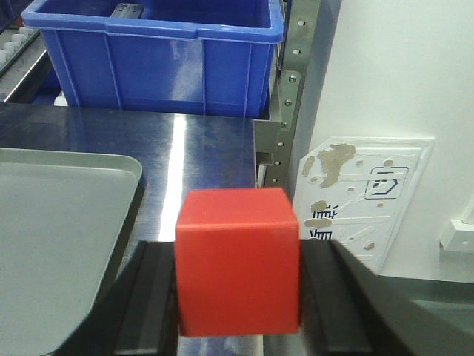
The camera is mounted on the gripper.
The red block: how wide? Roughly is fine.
3 cm
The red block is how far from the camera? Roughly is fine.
9 cm
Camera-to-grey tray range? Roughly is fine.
39 cm
